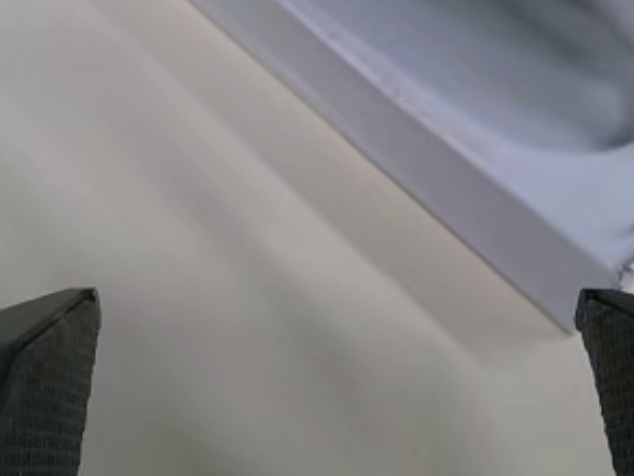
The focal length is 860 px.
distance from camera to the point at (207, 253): 18 cm
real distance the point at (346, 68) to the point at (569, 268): 7 cm
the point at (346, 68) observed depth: 20 cm
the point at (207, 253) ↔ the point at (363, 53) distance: 7 cm
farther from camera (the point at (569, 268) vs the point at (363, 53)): the point at (363, 53)
